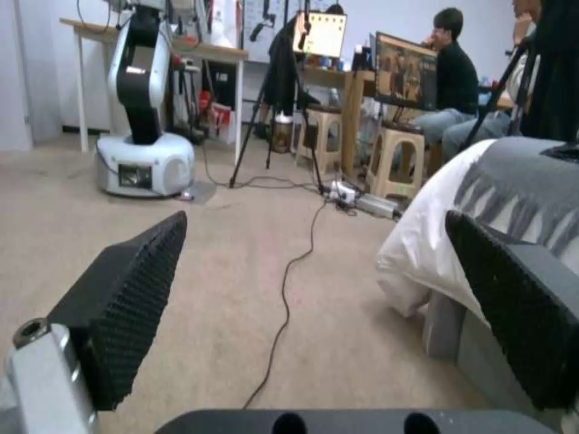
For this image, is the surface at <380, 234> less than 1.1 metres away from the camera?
No.
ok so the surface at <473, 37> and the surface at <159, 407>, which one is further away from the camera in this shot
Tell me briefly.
It's the surface at <473, 37>.
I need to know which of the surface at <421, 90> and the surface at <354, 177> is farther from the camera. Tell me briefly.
The surface at <354, 177>, I'd say.
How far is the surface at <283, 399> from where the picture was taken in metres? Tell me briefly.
0.73 metres, roughly.
